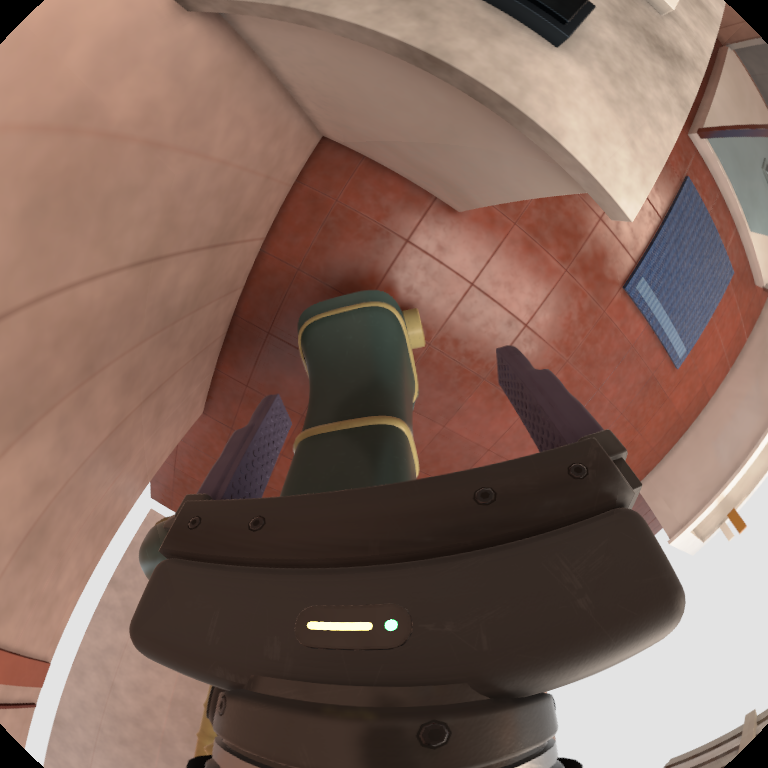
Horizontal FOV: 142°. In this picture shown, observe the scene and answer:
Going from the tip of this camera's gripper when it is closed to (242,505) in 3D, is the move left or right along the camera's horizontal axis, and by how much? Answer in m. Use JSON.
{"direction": "left", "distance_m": 0.037}

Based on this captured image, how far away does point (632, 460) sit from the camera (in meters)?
1.591

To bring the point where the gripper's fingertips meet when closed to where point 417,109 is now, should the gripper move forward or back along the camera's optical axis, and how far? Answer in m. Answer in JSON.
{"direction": "forward", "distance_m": 0.194}

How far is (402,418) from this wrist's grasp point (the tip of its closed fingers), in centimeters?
55.3

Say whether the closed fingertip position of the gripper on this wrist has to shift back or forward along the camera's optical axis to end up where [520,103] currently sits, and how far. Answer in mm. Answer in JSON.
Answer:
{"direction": "forward", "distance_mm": 26}

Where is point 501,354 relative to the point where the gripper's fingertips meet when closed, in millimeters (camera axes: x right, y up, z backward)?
(52, 16, 19)

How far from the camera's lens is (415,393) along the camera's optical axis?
1.028 metres

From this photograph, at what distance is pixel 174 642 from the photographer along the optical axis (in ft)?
0.112

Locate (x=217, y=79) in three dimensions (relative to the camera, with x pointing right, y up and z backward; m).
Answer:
(-0.274, 0.501, -0.274)

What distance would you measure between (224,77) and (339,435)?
74.1 centimetres

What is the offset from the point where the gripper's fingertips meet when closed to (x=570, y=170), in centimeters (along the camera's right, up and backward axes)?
(19.4, 22.6, -7.5)

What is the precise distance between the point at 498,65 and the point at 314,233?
98.2 centimetres

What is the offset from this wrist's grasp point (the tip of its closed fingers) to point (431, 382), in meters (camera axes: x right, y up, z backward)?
(0.203, 0.009, -1.171)

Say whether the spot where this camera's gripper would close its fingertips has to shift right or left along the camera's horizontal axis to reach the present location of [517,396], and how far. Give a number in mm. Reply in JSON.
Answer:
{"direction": "right", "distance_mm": 53}

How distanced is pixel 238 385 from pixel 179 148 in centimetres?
114.1

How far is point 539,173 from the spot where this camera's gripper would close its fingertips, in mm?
417

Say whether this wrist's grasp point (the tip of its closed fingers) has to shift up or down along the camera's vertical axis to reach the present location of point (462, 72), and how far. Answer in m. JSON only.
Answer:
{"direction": "up", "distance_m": 0.281}

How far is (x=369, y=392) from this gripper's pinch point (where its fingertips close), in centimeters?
60.7

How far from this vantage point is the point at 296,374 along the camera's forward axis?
1313 mm

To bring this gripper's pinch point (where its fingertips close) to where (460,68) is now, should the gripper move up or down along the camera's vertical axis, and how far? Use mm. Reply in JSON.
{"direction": "up", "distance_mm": 283}
